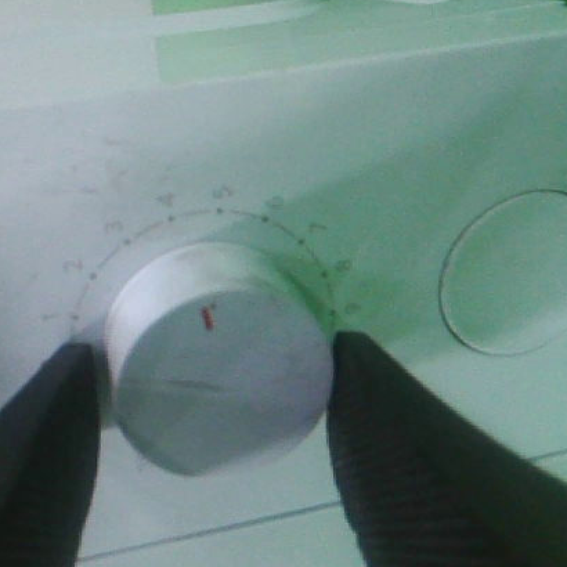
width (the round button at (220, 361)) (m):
0.03
